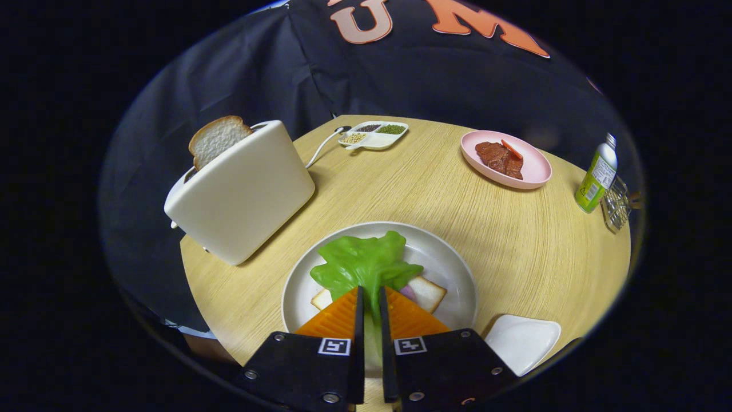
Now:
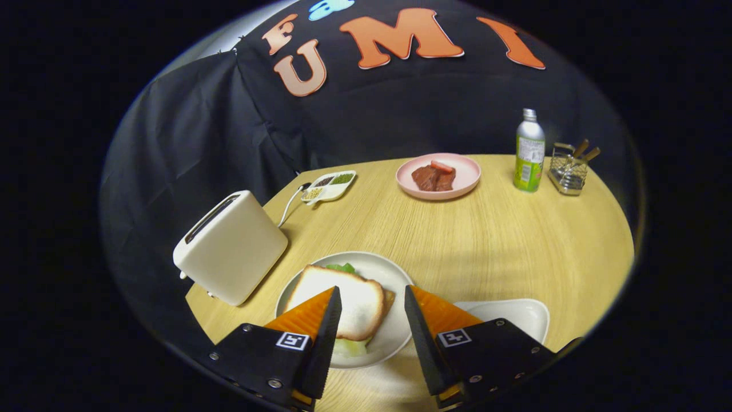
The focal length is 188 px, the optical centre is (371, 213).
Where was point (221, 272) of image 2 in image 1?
[220, 222]
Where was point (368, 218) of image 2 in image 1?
[421, 183]
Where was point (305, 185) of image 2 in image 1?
[345, 128]
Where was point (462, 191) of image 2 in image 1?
[530, 186]
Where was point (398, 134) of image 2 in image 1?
[464, 100]
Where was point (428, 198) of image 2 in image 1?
[494, 180]
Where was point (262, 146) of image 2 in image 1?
[301, 85]
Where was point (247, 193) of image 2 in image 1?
[277, 123]
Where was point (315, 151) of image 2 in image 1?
[359, 98]
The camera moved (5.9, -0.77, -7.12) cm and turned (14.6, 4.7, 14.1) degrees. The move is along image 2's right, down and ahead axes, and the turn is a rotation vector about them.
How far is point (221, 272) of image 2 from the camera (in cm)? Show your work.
Same point in image 1: (220, 222)
Lens distortion: too large to triangulate
Depth by eye: about 22.2 cm
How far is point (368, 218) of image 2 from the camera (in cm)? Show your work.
Same point in image 1: (421, 183)
Lens distortion: small
With the camera's turn undone = (421, 183) rotated by (-14.6, -4.7, -14.1) degrees = (402, 222)
Disparity in x = 402 - 368 = 34 px
Pixels from centre = 402 - 371 = 31 px
Depth = (focal length * move right - pixels from centre * move ahead) / disparity = (188 * 5.9 - 31 * (-7.12)) / 34 = (1109.2 - (-220.72)) / 34 = 1329.92 / 34 = 39.1 cm
